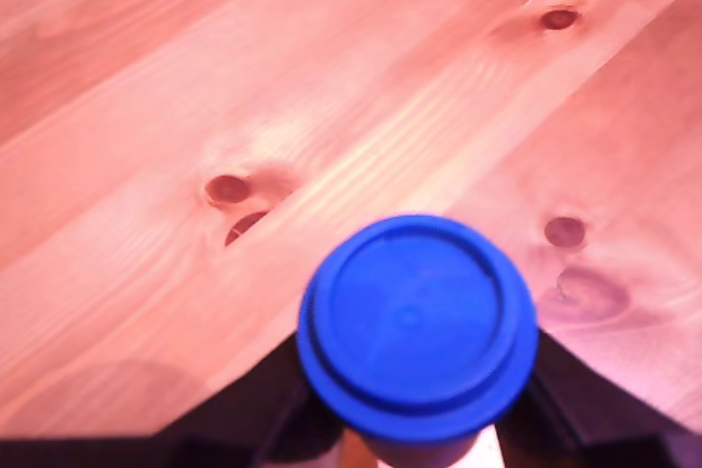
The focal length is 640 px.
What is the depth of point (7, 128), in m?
0.252
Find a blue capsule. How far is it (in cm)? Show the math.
Location: (417, 332)
Edges: (298, 329), (536, 329)
Span in pixels = 536 - 298 = 238 px
Physical span ≈ 3.2 cm
Distance from the camera = focal length * physical span / span in pixels = 640 * 3.2 / 238 = 8.6 cm
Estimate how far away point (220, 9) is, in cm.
28.5
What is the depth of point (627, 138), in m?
0.259
